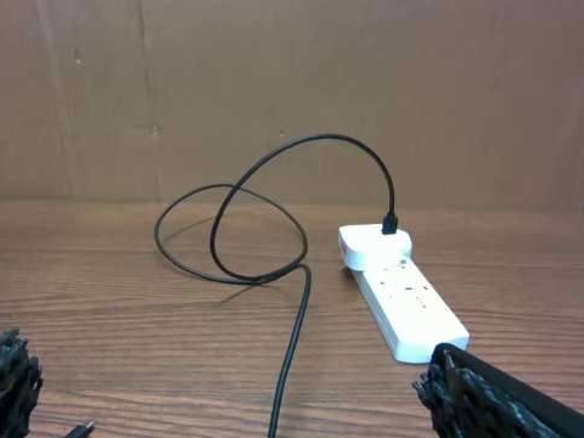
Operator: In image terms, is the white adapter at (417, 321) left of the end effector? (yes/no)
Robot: No
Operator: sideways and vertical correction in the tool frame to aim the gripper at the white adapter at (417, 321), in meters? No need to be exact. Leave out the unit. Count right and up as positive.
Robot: 0.15, -0.15
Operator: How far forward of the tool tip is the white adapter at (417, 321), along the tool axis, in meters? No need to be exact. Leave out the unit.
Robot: 0.20
